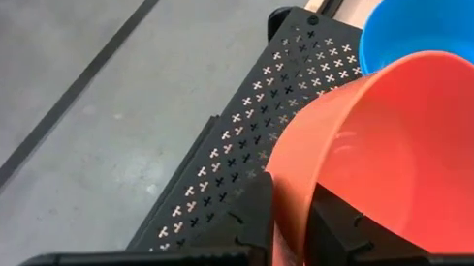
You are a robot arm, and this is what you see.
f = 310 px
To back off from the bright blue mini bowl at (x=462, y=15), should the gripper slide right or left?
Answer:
left
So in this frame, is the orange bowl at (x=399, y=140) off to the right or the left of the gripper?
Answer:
right
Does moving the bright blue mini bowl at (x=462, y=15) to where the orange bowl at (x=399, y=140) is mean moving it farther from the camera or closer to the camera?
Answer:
closer
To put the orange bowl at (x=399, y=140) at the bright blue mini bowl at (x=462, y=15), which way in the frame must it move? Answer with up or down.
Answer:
up
